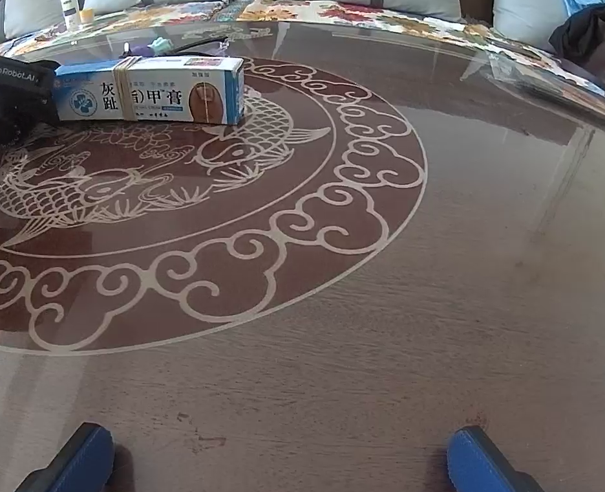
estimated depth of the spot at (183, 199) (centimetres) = 18.9
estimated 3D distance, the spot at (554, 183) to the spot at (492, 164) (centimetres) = 5.0
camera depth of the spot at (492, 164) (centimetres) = 23.6
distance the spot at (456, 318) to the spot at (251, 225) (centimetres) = 9.5
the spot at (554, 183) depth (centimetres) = 23.3
